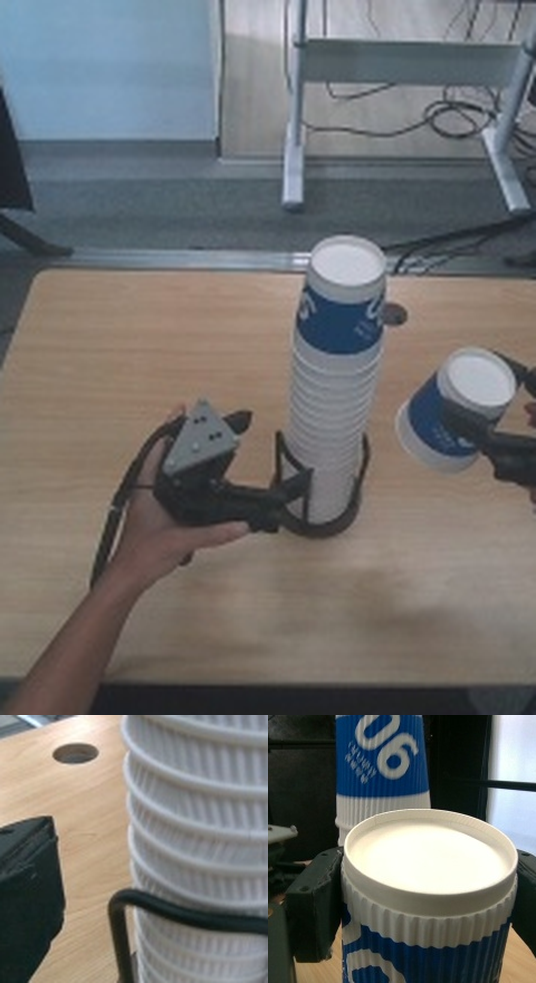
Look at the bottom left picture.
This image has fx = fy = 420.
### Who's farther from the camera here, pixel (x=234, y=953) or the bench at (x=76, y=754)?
The bench at (x=76, y=754)

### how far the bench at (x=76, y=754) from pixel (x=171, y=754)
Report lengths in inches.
~15.5 inches

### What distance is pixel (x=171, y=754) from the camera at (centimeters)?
~10.9 centimeters

